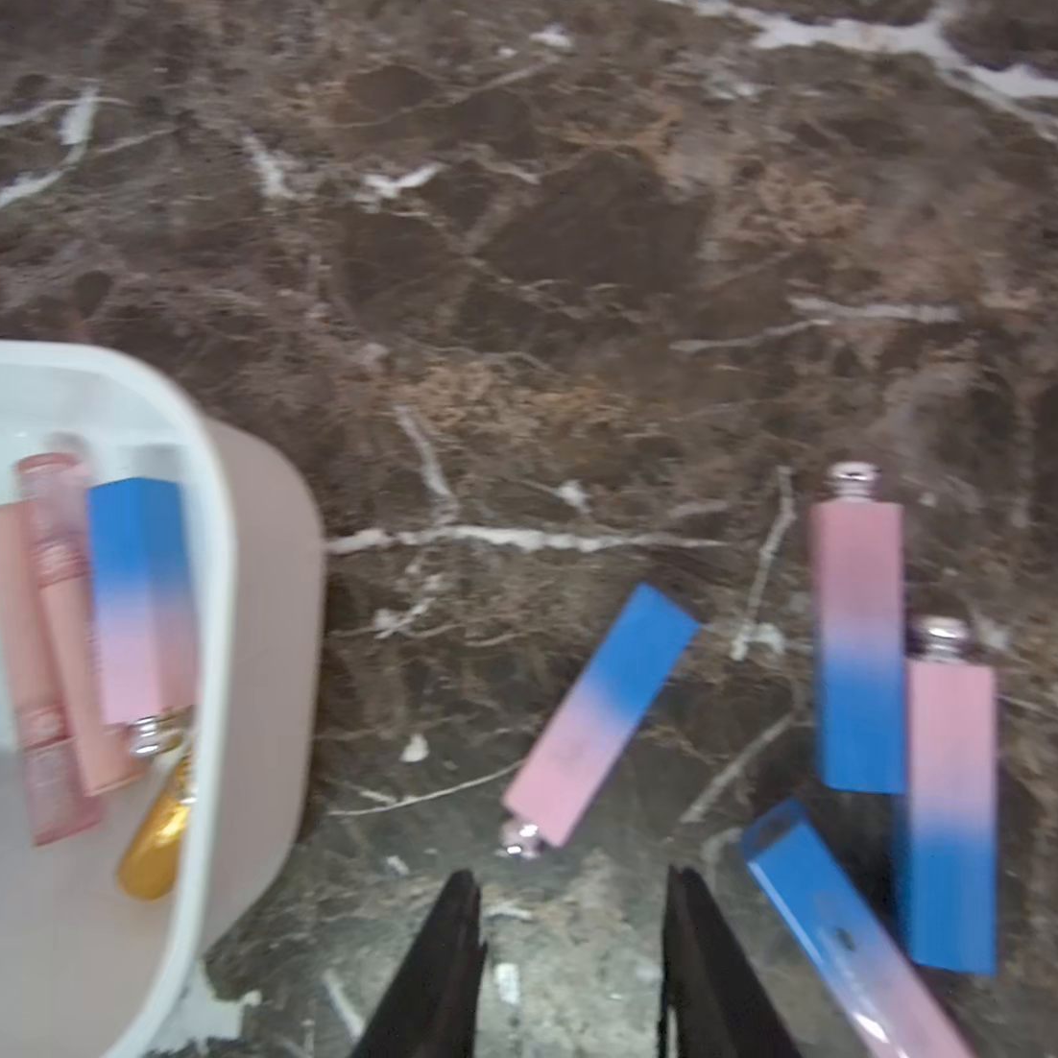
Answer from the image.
What does one of the loose blue-to-pink square lipstick tubes measure across?
=> 21 millimeters
Work out how far the loose blue-to-pink square lipstick tubes is from the camera's viewpoint.
=> 176 millimeters
What's the physical length of one of the loose blue-to-pink square lipstick tubes?
=> 79 millimeters
